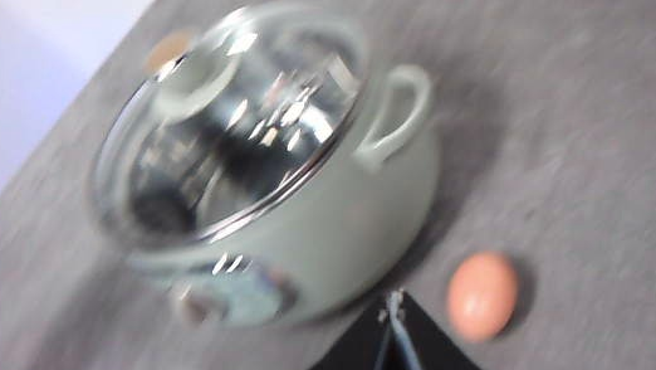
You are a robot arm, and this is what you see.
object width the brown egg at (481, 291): 4 cm
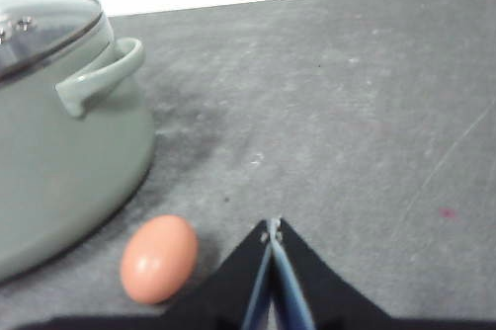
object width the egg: 6 cm
